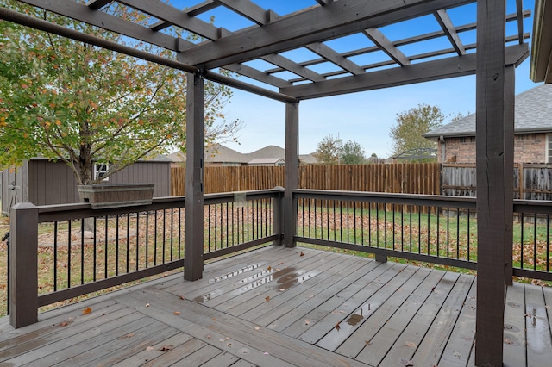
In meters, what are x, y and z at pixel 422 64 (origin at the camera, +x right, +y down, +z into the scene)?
(1.67, -1.37, 3.63)

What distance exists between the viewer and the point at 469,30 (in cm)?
291

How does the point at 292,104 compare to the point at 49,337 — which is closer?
the point at 49,337

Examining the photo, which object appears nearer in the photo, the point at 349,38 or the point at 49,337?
the point at 49,337

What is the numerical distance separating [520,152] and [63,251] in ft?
36.1

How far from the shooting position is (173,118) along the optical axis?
219 inches

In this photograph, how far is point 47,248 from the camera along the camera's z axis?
5508 mm

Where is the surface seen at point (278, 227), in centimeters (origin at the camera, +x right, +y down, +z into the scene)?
(3, 70, 502)

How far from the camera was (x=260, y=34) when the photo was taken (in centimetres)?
272

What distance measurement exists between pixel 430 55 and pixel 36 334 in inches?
172

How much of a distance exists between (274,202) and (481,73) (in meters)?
3.48

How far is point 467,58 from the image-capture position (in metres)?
3.37

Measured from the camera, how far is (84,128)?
5281 millimetres

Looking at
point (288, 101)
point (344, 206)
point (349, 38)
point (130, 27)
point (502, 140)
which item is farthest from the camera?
point (344, 206)

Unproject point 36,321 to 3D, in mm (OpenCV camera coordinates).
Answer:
(-1801, 1042, 2393)

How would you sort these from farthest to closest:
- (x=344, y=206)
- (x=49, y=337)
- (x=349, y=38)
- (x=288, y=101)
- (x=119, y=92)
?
(x=344, y=206), (x=119, y=92), (x=288, y=101), (x=349, y=38), (x=49, y=337)

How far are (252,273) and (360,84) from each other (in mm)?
2683

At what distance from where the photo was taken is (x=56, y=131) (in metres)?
4.95

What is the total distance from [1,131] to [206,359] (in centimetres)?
470

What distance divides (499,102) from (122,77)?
5271 mm

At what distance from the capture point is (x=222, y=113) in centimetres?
745

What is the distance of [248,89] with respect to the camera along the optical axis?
151 inches

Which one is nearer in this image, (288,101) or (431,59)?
(431,59)
